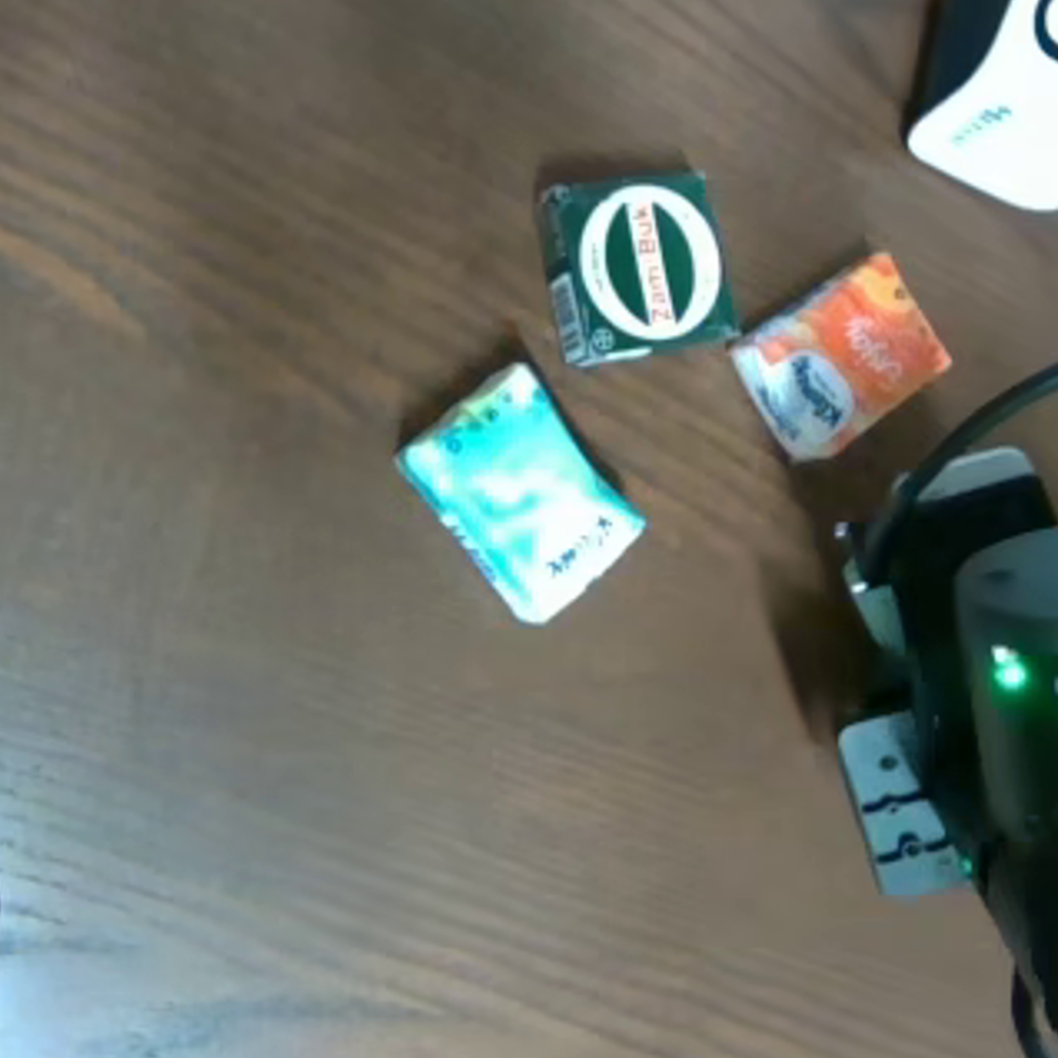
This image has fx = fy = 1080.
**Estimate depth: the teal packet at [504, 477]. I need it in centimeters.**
Maybe 36.0 cm.

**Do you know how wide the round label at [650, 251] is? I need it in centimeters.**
Close to 5.6 cm.

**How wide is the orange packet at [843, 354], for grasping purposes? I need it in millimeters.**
About 74 mm.

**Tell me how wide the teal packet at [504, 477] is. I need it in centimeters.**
Close to 5.0 cm.

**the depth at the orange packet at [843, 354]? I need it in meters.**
Its depth is about 0.414 m.

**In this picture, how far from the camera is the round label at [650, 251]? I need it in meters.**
Around 0.393 m.

